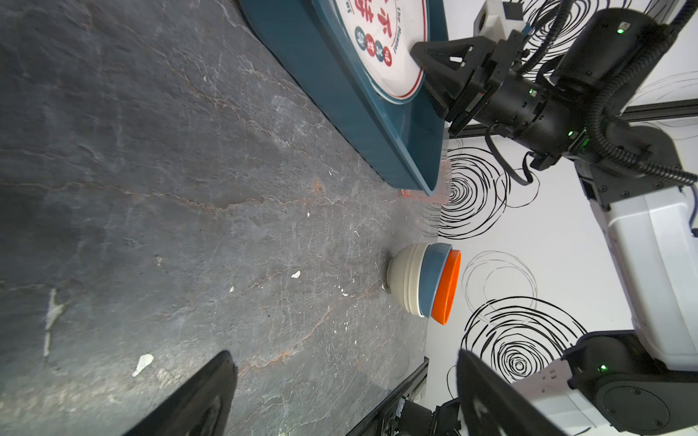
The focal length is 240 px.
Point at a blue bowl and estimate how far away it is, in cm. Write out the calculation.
Location: (437, 251)
Edge pixels: (419, 309), (440, 243)
Size in pixels = √((440 - 419)² + (309 - 243)²) = 69 px
Real size ≈ 10.0 cm
Distance from the camera = focal length × real size / size in pixels = 240 × 10.0 / 69 = 34.8 cm
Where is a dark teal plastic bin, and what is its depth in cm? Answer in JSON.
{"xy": [393, 133], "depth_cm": 21.5}
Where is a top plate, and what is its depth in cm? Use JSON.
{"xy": [384, 24], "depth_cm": 26.5}
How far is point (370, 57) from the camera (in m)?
0.245
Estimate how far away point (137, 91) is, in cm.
12.0
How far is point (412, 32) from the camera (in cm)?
29.6
